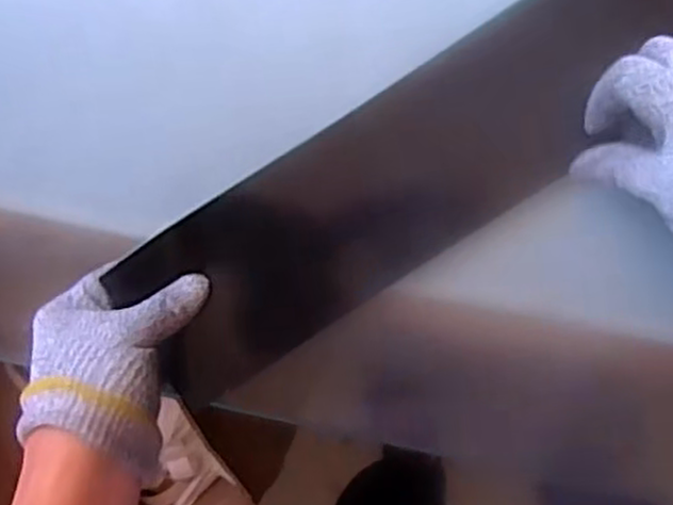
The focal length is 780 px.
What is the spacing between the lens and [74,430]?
1.160ft

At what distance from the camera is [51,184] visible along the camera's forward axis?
18.12 inches

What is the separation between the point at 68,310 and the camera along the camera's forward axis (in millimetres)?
402

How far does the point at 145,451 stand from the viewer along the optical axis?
374mm

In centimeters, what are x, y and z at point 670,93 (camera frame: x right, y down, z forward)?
(15.7, -7.4, 36.1)

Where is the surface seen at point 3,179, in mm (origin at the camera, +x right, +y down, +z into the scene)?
(-192, -41, 463)

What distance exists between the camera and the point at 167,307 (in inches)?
16.13

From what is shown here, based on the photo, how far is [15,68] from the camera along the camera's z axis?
1.513 ft

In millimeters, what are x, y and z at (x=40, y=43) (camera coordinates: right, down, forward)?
(-169, -119, 461)

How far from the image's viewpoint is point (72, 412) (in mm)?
356

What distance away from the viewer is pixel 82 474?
13.86 inches

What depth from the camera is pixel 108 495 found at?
35.6 centimetres
